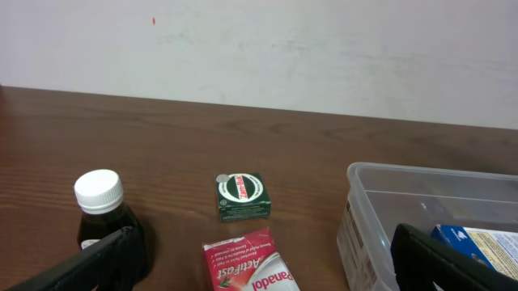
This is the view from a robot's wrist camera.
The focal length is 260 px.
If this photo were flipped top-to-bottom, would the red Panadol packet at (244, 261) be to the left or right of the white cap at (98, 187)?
Right.
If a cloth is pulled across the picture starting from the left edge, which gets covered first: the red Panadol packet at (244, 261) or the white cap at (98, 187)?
The white cap.
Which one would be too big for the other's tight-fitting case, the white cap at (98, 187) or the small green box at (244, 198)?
The small green box.
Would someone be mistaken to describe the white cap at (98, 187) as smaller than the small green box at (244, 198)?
No.
